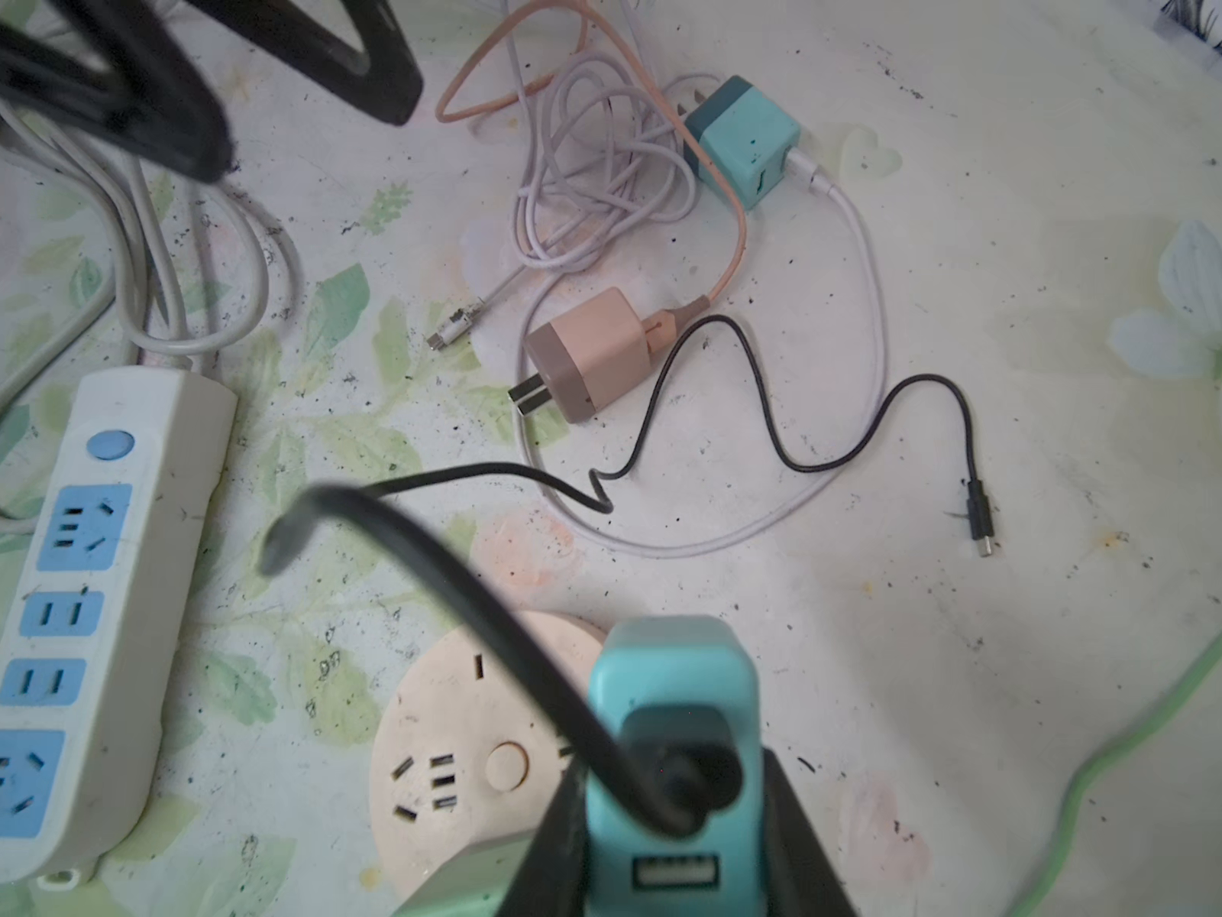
**Which is closest to the camera between the port at (661, 873) and the teal cube charger at (742, 128)?**
the port

**How broad is the teal cube charger at (742, 128)?**
approximately 0.050m

